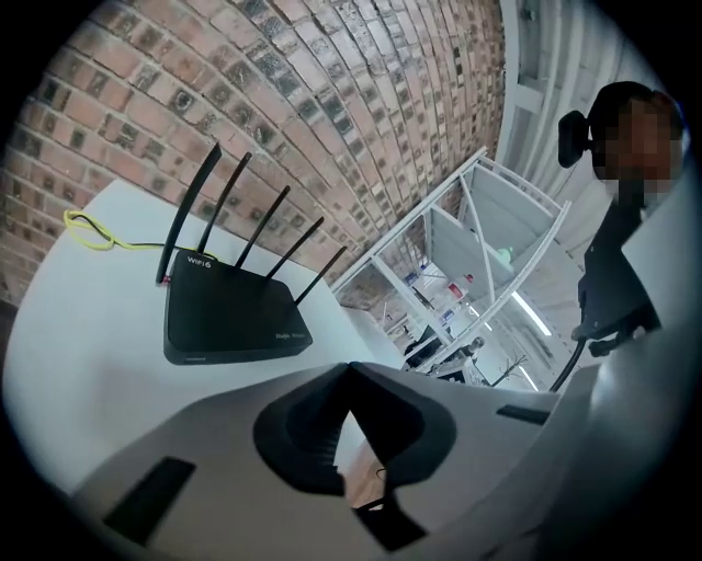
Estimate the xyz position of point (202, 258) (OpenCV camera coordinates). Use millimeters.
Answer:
(-257, -34, 228)

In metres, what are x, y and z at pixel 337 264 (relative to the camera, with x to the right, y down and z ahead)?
(-0.071, -0.069, 0.864)

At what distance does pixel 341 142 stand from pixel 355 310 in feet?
3.958

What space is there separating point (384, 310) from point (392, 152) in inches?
58.61

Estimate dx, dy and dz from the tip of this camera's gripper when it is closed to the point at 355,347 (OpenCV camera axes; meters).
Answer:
(0.011, 0.197, 0.446)

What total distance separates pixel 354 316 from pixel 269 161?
1152 millimetres

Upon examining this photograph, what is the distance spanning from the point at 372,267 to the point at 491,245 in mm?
1134

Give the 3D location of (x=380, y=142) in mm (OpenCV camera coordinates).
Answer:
(103, -472, 477)

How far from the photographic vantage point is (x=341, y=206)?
1.990 feet

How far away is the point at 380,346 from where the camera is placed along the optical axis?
1.215 meters

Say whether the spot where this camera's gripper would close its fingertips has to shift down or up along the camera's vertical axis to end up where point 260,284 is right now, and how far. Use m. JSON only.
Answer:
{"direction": "up", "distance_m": 0.039}

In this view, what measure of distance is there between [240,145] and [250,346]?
1.448 ft

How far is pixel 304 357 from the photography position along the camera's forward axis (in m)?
0.334

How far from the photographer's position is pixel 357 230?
0.758 m

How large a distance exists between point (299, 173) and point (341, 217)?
252mm

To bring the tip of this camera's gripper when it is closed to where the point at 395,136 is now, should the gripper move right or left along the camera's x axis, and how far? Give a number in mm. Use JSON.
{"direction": "right", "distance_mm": 155}

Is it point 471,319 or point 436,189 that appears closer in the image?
point 436,189

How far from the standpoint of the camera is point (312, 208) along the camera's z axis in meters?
0.542

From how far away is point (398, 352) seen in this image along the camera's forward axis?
144.7cm

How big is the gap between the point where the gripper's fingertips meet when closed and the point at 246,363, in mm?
221

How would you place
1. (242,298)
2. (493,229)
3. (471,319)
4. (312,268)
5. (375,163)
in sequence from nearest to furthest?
(242,298) → (375,163) → (312,268) → (493,229) → (471,319)

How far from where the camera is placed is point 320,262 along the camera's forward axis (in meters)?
0.779

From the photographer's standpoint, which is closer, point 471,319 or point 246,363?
point 246,363

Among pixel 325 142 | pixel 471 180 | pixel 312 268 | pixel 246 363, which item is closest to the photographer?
pixel 246 363

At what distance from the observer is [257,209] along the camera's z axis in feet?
1.427

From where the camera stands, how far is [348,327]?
2.100 feet

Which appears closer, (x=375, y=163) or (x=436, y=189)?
(x=375, y=163)
